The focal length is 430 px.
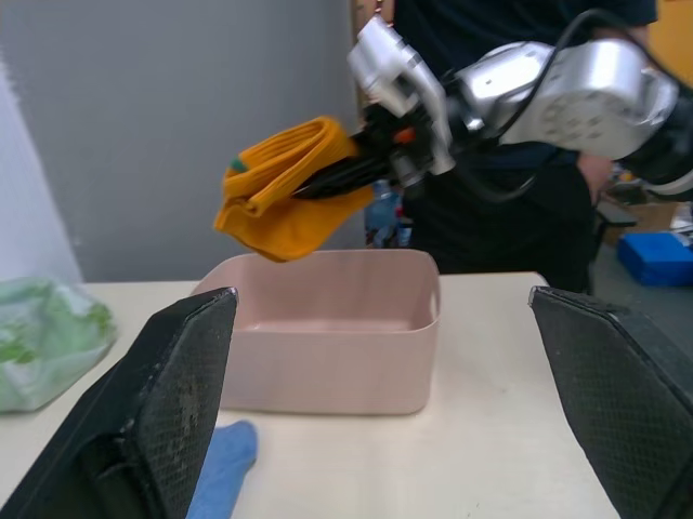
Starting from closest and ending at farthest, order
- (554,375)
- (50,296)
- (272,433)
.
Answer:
(554,375) < (272,433) < (50,296)

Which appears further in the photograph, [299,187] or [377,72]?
[299,187]

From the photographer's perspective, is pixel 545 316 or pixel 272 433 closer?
pixel 545 316

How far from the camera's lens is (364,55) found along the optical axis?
26.6 cm

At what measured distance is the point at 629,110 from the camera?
27.0 cm

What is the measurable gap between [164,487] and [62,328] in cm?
49.5

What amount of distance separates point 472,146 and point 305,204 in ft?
0.41

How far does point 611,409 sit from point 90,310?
54.1cm

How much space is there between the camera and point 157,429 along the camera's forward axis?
0.199ft

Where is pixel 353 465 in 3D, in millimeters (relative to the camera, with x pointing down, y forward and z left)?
(164, 339, -8)

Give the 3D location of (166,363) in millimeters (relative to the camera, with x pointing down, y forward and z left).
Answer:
(16, 64, 26)

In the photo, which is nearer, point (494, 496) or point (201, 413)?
point (201, 413)

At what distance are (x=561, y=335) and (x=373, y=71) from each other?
0.712 ft

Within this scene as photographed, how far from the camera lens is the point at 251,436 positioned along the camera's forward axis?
1.175 ft

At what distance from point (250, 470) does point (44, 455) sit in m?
0.32

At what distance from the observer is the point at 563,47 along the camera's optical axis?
284mm

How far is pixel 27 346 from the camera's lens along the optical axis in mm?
420

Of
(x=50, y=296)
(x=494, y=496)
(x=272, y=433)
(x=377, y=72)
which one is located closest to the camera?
(x=377, y=72)

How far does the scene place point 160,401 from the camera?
0.06 metres

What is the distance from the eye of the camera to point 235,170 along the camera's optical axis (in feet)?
0.96

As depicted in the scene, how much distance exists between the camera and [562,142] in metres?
0.31

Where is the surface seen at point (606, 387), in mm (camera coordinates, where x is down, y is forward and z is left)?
(22, 73, -45)
